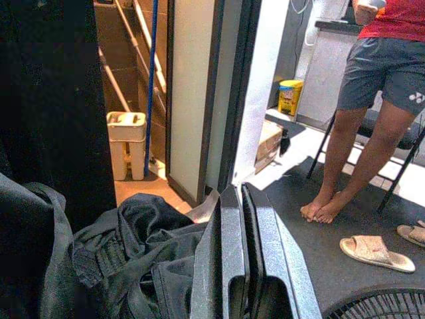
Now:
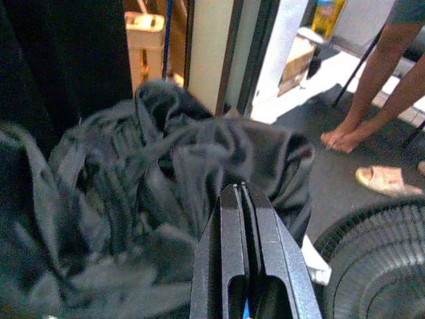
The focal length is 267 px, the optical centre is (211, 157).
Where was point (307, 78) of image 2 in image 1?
[280, 155]
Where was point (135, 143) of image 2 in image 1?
[119, 259]
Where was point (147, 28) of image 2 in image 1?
[129, 124]
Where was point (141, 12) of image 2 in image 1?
[124, 111]
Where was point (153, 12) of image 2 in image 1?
[134, 110]
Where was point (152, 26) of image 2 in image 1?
[134, 122]
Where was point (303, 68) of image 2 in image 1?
[275, 146]
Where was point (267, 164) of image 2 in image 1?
hidden
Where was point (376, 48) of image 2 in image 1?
[333, 128]
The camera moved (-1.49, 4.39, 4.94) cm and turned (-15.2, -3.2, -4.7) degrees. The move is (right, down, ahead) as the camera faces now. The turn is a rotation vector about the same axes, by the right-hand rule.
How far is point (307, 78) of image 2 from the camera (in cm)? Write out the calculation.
Same point in image 1: (280, 155)
Lens distortion: small
Corrected for the turn = (280, 155) rotated by (15.2, 3.2, 4.7) degrees = (302, 88)
Shift in y = 88 - 78 = 10 px
Pixels from centre = 88 - 157 = -69 px
Depth = (focal length * move down - pixels from centre * move ahead) / shift = (267 * 4.39 - (-69) * 4.94) / 10 = (1172.13 - (-340.86)) / 10 = 1512.99 / 10 = 151.3 cm
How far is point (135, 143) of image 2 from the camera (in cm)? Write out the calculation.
Same point in image 1: (119, 259)
Lens distortion: small
Corrected for the turn = (119, 259) rotated by (15.2, 3.2, 4.7) degrees = (136, 176)
Shift in y = 176 - 143 = 33 px
Pixels from centre = 176 - 157 = 19 px
Depth = (focal length * move down - pixels from centre * move ahead) / shift = (267 * 4.39 - 19 * 4.94) / 33 = (1172.13 - 93.86) / 33 = 1078.27 / 33 = 32.7 cm
